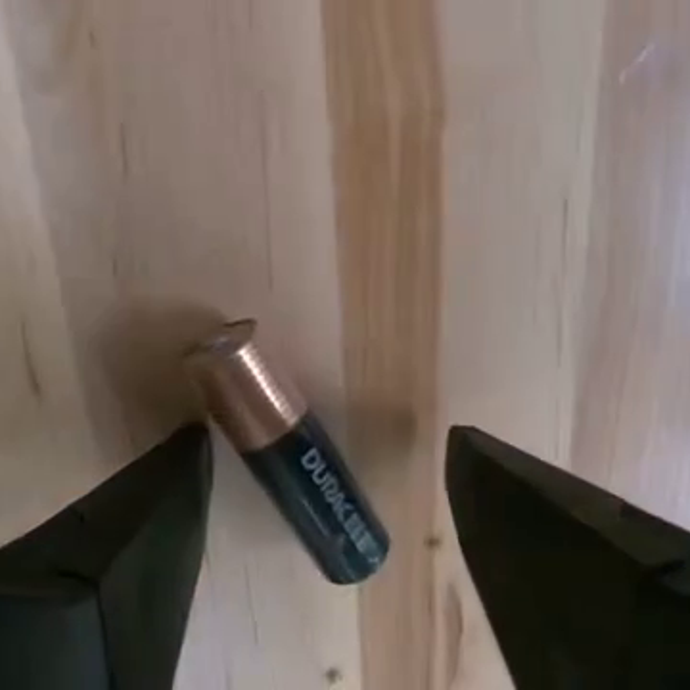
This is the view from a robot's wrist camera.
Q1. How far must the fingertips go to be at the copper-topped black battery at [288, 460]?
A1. Around 0.8 in.

